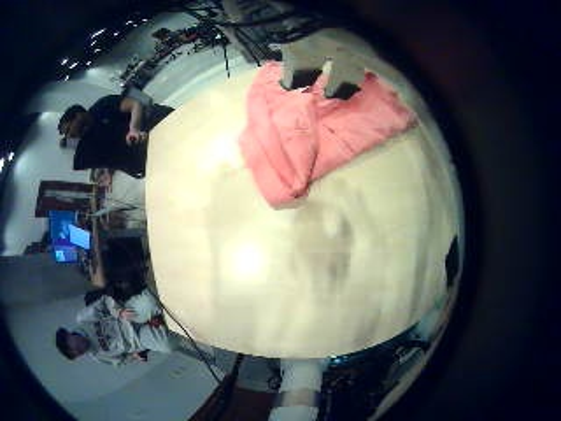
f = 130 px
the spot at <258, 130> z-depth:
21.0 cm
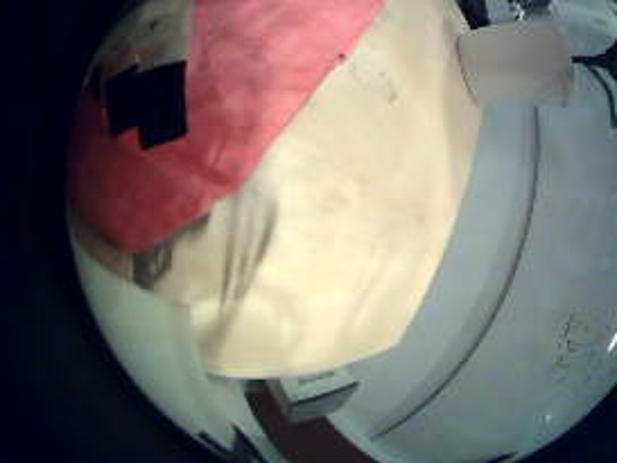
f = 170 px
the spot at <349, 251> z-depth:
16.4 cm
